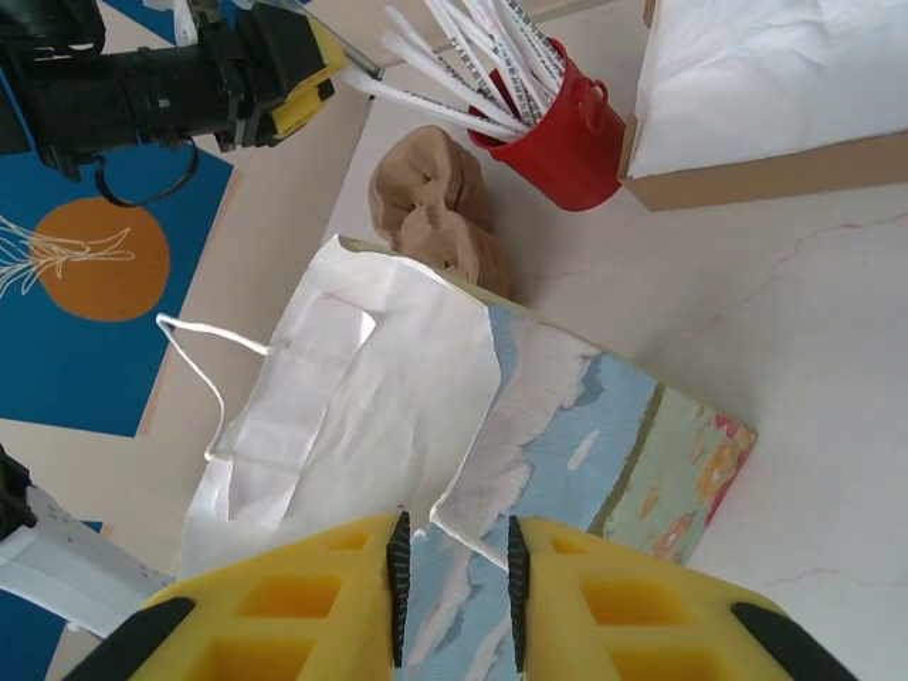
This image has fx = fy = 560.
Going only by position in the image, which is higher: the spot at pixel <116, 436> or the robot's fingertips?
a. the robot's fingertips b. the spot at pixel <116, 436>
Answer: b.
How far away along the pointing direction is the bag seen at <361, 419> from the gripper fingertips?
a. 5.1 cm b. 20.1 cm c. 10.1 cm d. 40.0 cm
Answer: b.
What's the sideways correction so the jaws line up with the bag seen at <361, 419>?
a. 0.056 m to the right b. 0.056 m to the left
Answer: b.
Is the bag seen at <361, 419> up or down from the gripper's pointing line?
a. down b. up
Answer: a.
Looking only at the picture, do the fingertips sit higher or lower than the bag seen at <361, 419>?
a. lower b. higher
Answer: a.
